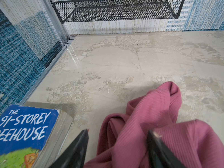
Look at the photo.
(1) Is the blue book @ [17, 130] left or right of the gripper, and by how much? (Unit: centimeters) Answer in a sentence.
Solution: Taken left-right from the claw, the blue book @ [17, 130] is located 15.5 cm left.
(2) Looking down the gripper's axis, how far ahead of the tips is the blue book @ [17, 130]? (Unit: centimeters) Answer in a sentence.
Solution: The remaining forward travel before the fingers are even with the blue book @ [17, 130] is 4.0 cm.
